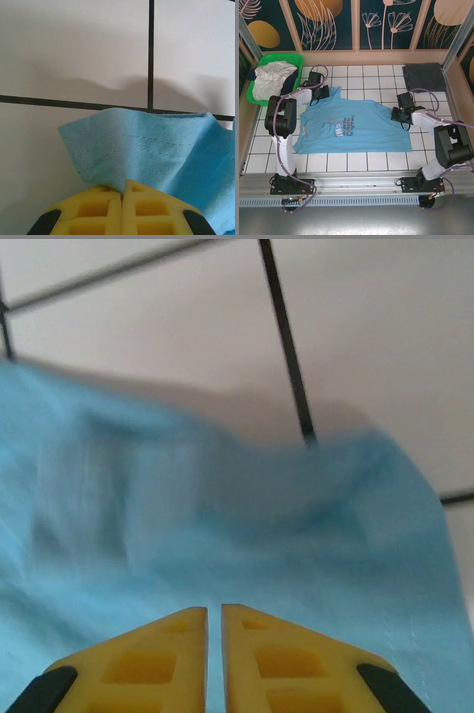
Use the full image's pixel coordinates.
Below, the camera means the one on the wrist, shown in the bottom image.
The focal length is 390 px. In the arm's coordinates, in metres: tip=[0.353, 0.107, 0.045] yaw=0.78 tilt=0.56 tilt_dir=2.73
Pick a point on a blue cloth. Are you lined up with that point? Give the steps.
Blue cloth: at (87, 537)
Spot straight below the gripper: (237, 593)
Gap right in the image ≈ -0.053 m
Gap up in the image ≈ 0.019 m
Image right, in the arm's axes = (cos(yaw), sin(yaw)) = (cos(0.78), sin(0.78)) = (0.711, 0.703)
Image up, in the arm's axes = (-sin(yaw), cos(yaw)) = (-0.703, 0.711)
Move = gap right · image right + gap up · image up = -0.053 · (0.711, 0.703) + 0.019 · (-0.703, 0.711) = (-0.051, -0.024) m
Target = tip + move = (0.353, 0.107) + (-0.051, -0.024) = (0.302, 0.083) m
Length of the move = √((-0.051)² + (-0.024)²) = 0.056 m
Lined up (within 0.02 m)? 0.056 ≥ 0.02, so no
